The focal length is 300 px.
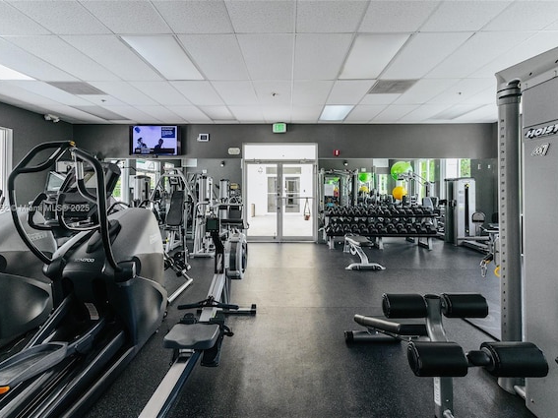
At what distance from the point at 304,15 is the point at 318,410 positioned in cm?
300

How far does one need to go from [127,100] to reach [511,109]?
17.4ft

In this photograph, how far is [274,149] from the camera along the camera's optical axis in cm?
684

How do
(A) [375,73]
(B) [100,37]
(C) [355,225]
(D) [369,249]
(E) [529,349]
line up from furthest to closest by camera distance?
(D) [369,249]
(C) [355,225]
(A) [375,73]
(B) [100,37]
(E) [529,349]

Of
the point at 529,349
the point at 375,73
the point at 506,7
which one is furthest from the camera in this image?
the point at 375,73

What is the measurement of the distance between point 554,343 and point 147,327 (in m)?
2.26

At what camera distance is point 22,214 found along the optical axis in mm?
2332

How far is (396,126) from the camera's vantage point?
6.66 metres

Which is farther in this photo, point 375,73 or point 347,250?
point 347,250

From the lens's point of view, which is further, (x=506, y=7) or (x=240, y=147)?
(x=240, y=147)

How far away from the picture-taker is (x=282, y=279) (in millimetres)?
3963

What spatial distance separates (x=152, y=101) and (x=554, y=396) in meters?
5.77

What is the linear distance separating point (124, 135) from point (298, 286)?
5462mm

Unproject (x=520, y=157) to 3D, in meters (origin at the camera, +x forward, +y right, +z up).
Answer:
(1.71, 1.39, 0.29)

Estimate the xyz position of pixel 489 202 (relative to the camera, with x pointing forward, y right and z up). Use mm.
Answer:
(6657, 4713, 154)

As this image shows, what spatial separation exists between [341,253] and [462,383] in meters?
3.90

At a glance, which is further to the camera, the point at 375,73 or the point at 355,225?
the point at 355,225

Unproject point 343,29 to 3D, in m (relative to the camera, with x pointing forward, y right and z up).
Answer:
(2.87, 0.63, 1.74)

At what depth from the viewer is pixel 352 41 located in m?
3.12

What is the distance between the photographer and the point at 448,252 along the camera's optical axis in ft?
18.7

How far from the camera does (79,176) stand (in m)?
1.66

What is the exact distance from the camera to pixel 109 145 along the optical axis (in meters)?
6.70

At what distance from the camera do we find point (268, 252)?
228 inches
